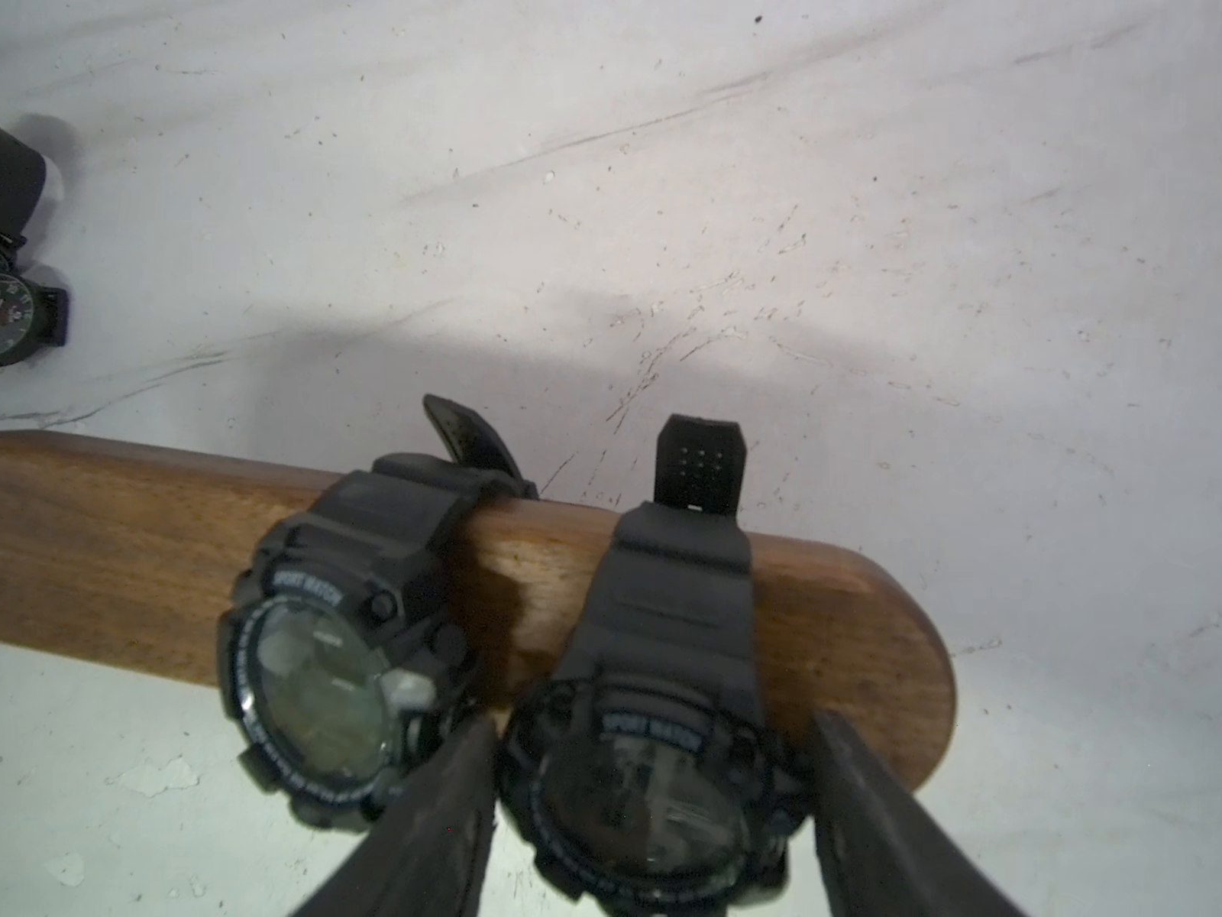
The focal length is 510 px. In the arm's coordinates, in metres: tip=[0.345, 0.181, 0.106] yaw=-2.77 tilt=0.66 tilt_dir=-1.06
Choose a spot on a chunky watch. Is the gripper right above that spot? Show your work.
Chunky watch: pixel (638, 785)
Where the gripper would land: (649, 741)
Error right in the image ≈ -0.001 m
Error up in the image ≈ -0.002 m
Image right, in the arm's axes = (cos(yaw), sin(yaw)) = (cos(-2.77), sin(-2.77)) = (-0.932, -0.363)
Image up, in the arm's axes = (-sin(yaw), cos(yaw)) = (0.363, -0.932)
Move = error right × image right + error up × image up = -0.001 × (-0.932, -0.363) + (-0.002) × (0.363, -0.932) = (0.000, 0.002) m
Target = tip + move = (0.345, 0.181) + (0.000, 0.002) = (0.345, 0.183) m
Length of the move = √(0.000² + 0.002²) = 0.002 m
Lined up (within 0.02 m)? 0.002 < 0.02, so yes
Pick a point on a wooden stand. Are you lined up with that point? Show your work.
Wooden stand: pixel (122, 540)
Where the gripper would land: (649, 741)
Error right in the image ≈ -0.125 m
Error up in the image ≈ 0.034 m
Image right, in the arm's axes = (cos(yaw), sin(yaw)) = (cos(-2.77), sin(-2.77)) = (-0.932, -0.363)
Image up, in the arm's axes = (-sin(yaw), cos(yaw)) = (0.363, -0.932)
Move = error right × image right + error up × image up = -0.125 × (-0.932, -0.363) + 0.034 × (0.363, -0.932) = (0.129, 0.014) m
Target = tip + move = (0.345, 0.181) + (0.129, 0.014) = (0.474, 0.195) m
Length of the move = √(0.129² + 0.014²) = 0.130 m
Lined up (within 0.02 m)? 0.130 ≥ 0.02, so no
